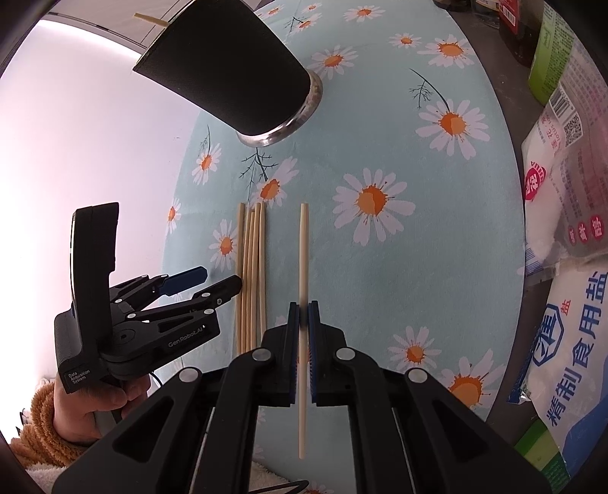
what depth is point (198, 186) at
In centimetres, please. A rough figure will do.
28 centimetres
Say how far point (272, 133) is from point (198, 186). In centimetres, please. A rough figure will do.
13 centimetres
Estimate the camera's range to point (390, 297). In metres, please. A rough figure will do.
0.15 metres
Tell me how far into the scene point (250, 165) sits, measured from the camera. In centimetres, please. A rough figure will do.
24 centimetres
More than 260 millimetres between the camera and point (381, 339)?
No
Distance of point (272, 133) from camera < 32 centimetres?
Yes
